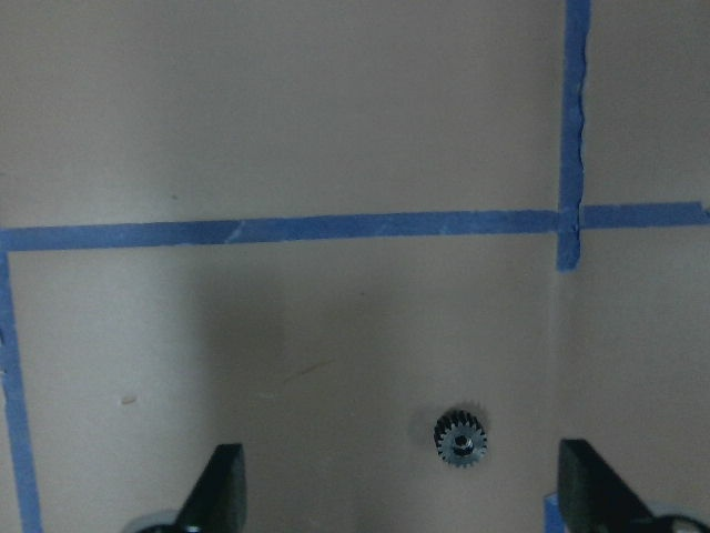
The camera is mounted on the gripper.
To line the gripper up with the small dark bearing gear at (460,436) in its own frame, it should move 32 mm right and 23 mm down.
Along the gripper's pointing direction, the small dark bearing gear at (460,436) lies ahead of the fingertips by 61 mm.
